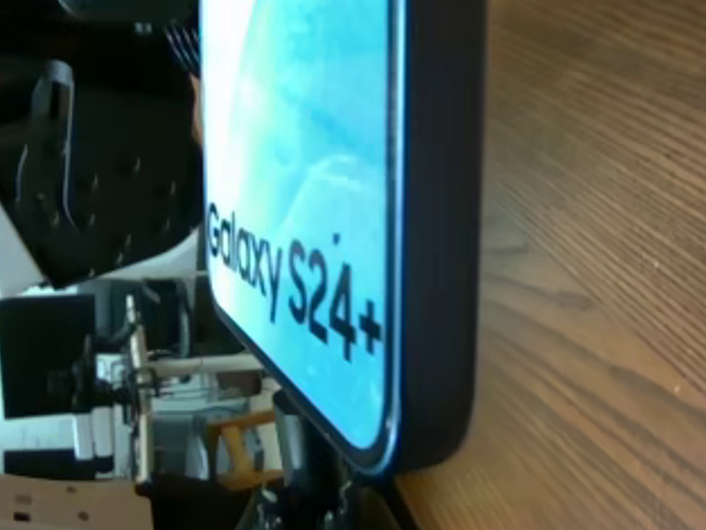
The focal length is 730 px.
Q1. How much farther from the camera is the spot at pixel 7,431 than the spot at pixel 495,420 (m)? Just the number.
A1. 2.79

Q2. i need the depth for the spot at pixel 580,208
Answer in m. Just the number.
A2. 0.29

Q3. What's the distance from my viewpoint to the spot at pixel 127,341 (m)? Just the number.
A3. 2.42

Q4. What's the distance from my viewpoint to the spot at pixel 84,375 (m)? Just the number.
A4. 2.35

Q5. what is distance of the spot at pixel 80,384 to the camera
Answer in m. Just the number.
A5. 2.36

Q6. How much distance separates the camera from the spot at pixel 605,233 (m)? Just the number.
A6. 0.28

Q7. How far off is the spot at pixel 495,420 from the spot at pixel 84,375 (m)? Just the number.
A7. 2.21

